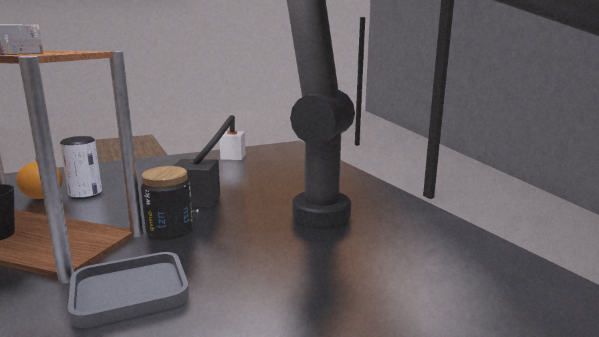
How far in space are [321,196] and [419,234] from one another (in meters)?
0.184

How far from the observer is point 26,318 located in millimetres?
541

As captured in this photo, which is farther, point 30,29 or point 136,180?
point 136,180

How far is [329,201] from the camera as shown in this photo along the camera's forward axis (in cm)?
80.5

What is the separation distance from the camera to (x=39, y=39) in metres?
0.592

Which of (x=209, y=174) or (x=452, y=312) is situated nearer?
(x=452, y=312)

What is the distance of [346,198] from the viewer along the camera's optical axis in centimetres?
84.0

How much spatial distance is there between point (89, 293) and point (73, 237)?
0.594 ft

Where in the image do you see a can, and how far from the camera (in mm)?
[81,166], 905 mm

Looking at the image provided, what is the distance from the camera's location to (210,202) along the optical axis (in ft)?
2.873

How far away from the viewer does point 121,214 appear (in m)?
0.847

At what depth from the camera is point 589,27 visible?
0.564 meters

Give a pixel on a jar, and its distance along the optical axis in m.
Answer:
(166, 202), 0.727 m

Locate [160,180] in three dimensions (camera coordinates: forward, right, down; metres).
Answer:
(0.718, -0.226, 0.020)

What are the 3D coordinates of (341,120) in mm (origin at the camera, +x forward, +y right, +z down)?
(755, 73, -82)

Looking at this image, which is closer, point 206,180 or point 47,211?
point 47,211

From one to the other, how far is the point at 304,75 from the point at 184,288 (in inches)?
15.47

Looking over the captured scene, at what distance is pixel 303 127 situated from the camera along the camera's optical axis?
0.759 meters

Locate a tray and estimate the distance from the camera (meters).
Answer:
(126, 289), 0.598 meters

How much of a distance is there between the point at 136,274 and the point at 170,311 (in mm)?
111
